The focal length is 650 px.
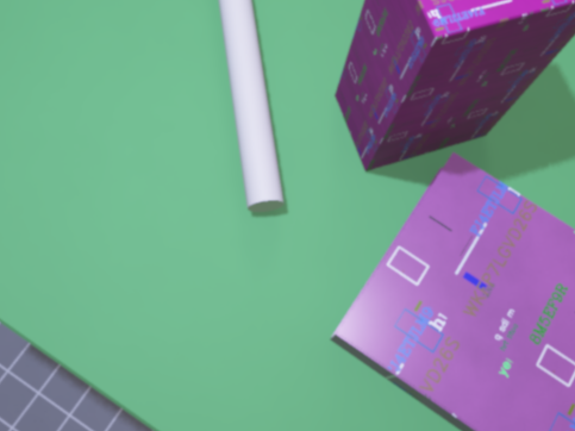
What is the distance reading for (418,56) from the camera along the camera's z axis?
32.3 cm

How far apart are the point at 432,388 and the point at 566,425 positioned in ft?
0.27

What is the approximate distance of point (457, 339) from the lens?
0.40 metres

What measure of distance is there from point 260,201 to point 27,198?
0.16 metres

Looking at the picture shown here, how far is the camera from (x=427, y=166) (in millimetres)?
469

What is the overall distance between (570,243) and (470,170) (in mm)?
81

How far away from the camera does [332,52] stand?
0.49m

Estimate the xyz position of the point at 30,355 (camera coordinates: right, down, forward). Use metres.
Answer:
(-0.393, 0.213, 0.998)

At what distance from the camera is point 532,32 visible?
32.9 centimetres

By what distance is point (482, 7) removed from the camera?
12.04 inches

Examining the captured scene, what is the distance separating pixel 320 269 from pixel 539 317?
0.470ft

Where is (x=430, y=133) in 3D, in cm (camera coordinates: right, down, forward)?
(9.6, -5.5, 43.0)

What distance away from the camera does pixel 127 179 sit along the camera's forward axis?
0.45 metres

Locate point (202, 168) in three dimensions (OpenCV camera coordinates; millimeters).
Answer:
(-59, -33, 454)

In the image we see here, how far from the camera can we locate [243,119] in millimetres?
442

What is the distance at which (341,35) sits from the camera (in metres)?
0.50
